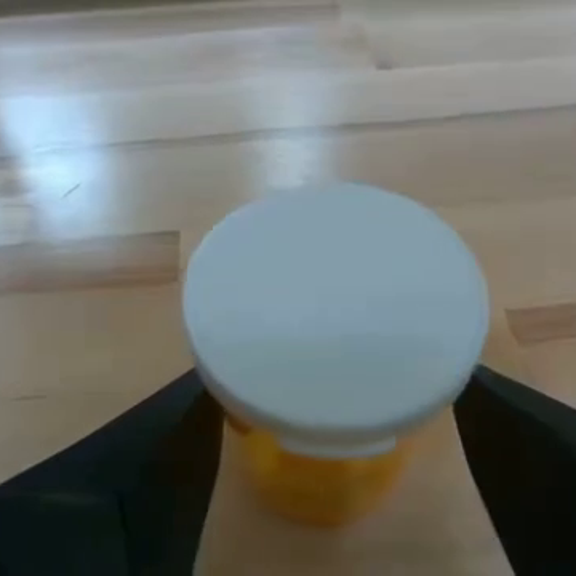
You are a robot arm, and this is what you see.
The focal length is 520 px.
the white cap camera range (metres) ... 0.073
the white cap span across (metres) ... 0.042
